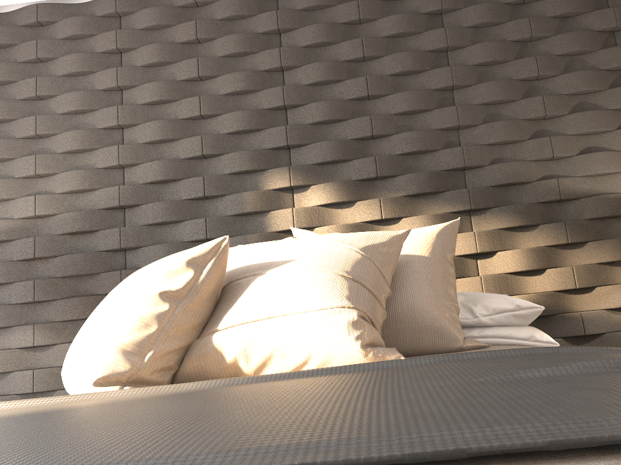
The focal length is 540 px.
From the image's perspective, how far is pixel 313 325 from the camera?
1.31 metres

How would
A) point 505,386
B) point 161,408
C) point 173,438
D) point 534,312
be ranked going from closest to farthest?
point 173,438
point 505,386
point 161,408
point 534,312

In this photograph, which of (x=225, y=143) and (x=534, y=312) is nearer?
(x=534, y=312)

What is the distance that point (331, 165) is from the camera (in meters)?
2.53

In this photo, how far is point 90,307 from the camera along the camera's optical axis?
2.55 metres

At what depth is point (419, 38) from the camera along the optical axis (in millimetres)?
2561

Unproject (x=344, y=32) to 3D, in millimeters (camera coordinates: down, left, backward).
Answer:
(-972, -168, -2624)

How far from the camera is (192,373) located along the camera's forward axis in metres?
1.39

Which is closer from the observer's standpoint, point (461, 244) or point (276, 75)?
point (461, 244)

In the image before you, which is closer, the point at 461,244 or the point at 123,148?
the point at 461,244

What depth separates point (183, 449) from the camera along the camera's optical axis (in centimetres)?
52

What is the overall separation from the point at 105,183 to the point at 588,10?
243 cm

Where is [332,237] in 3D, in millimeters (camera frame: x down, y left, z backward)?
(13, -66, -1579)

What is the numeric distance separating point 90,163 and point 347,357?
192 centimetres

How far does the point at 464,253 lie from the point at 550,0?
130cm

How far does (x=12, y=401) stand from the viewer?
1.12 m

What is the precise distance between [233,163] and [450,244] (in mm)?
1171

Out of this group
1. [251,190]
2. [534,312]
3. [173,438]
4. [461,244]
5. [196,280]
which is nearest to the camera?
[173,438]

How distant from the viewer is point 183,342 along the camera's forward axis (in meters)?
1.39

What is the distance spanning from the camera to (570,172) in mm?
2340

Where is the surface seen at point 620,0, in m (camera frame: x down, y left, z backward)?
(-1.11, -1.48, -2.45)

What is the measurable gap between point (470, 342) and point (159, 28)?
2.18 m

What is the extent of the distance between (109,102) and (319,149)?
3.50 ft
